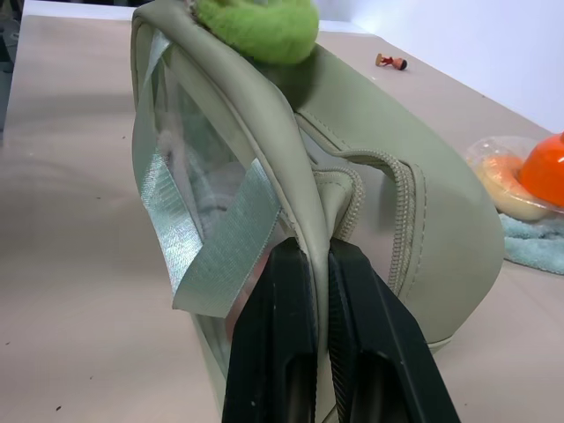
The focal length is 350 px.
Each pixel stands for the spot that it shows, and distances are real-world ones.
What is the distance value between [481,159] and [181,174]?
0.33m

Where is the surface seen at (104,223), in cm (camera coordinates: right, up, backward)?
(-13.8, -0.8, -27.2)

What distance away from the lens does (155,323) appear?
0.22 metres

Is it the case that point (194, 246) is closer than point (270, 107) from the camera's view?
No

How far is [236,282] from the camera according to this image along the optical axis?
4.82 inches

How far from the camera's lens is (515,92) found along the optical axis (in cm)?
60.8

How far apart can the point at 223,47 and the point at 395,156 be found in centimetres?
7.4

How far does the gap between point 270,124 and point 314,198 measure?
0.03 meters

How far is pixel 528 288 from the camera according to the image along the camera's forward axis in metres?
0.29

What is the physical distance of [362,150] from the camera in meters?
0.11

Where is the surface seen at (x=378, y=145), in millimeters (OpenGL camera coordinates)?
(34, 23, -121)

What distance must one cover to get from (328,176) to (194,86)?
0.250 ft

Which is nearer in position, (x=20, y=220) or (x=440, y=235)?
(x=440, y=235)

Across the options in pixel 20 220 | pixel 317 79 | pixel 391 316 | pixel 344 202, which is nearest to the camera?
pixel 391 316

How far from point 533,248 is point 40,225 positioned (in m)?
0.41

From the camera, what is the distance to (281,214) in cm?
9.6

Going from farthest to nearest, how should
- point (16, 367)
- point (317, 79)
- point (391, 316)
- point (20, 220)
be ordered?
point (20, 220) → point (16, 367) → point (317, 79) → point (391, 316)

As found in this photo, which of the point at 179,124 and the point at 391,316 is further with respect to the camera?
the point at 179,124

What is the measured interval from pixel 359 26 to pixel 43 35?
0.73 metres

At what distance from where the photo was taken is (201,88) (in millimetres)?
137

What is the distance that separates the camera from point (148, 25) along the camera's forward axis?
0.585ft

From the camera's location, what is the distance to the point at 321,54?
0.15m

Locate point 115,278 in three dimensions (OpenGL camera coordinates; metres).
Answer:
(-0.113, -0.045, -0.236)
